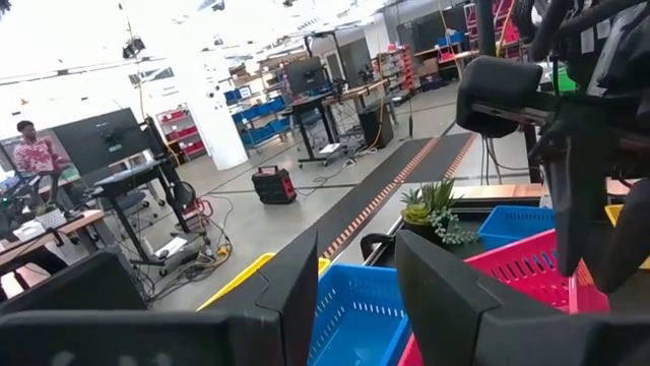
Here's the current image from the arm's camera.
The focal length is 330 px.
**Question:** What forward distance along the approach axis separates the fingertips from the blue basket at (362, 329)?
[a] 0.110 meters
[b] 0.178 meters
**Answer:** [b] 0.178 meters

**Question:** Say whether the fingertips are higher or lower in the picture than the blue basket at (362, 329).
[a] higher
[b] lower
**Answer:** [a] higher

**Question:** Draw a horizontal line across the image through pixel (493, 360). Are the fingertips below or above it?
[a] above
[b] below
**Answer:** [a] above

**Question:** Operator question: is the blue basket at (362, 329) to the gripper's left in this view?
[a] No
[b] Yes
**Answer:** [a] No

